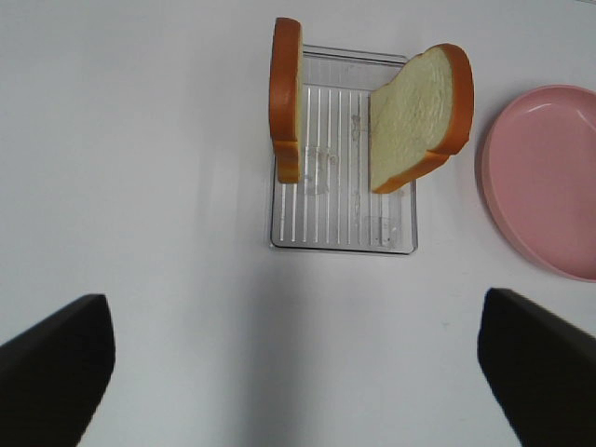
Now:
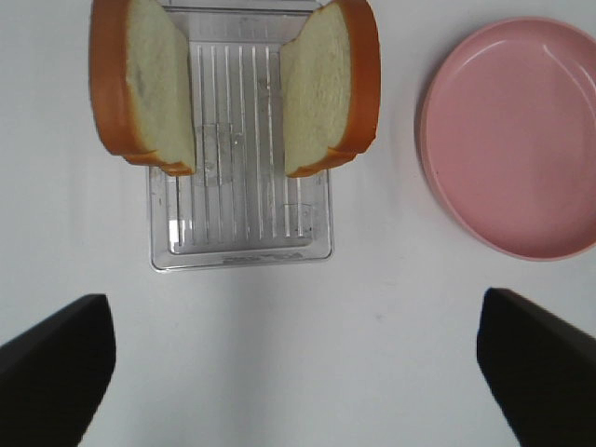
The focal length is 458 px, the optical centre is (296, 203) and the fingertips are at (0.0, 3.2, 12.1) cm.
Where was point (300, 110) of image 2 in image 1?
[394, 132]
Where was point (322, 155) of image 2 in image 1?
[419, 158]
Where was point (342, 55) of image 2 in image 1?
[443, 80]
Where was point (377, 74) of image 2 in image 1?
[470, 94]
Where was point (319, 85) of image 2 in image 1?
[417, 107]
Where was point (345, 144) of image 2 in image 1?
[443, 145]
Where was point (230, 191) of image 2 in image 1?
[325, 200]
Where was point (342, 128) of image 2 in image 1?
[442, 131]
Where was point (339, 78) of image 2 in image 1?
[440, 97]
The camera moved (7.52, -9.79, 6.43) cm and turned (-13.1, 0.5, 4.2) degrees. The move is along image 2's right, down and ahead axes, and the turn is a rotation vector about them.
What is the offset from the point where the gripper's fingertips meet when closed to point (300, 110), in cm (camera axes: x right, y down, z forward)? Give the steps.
In image 1: (394, 132)
Lens distortion: small
With the camera's turn undone = (394, 132) rotated by (13.1, -0.5, -4.2) degrees = (386, 12)
Disparity in y = 12 − 110 = -98 px
Pixels from centre = 12 − 203 = -191 px
Depth = (focal length × move down − pixels from centre × move ahead) / disparity = (458 × (-9.79) − (-191) × 6.43) / (-98) = (-4483.82 − (-1228.13)) / (-98) = -3255.69 / (-98) = 33.2 cm
Right of the camera = (x − centre x) × depth / focal length = (300 − 296) × 33.2 / 458 = 0.3 cm
Down from the camera = (y − centre y) × depth / focal length = (110 − 203) × 33.2 / 458 = -6.7 cm
From the fingertips = (right, down, depth) − fingertips = (0.3, -6.7, 33.2) − (0.0, 3.2, 12.1) = (0.3, -9.9, 21.1) cm
Between the fingers? no
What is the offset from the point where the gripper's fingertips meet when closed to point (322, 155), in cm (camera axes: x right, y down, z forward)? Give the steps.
In image 1: (419, 158)
Lens distortion: small
With the camera's turn undone = (419, 158) rotated by (13.1, -0.5, -4.2) degrees = (413, 39)
Disparity in y = 39 − 155 = -116 px
Pixels from centre = 39 − 203 = -164 px
Depth = (focal length × move down − pixels from centre × move ahead) / disparity = (458 × (-9.79) − (-164) × 6.43) / (-116) = (-4483.82 − (-1054.52)) / (-116) = -3429.3 / (-116) = 29.6 cm
Right of the camera = (x − centre x) × depth / focal length = (322 − 296) × 29.6 / 458 = 1.7 cm
Down from the camera = (y − centre y) × depth / focal length = (155 − 203) × 29.6 / 458 = -3.1 cm
From the fingertips = (right, down, depth) − fingertips = (1.7, -3.1, 29.6) − (0.0, 3.2, 12.1) = (1.7, -6.3, 17.5) cm
Between the fingers? no
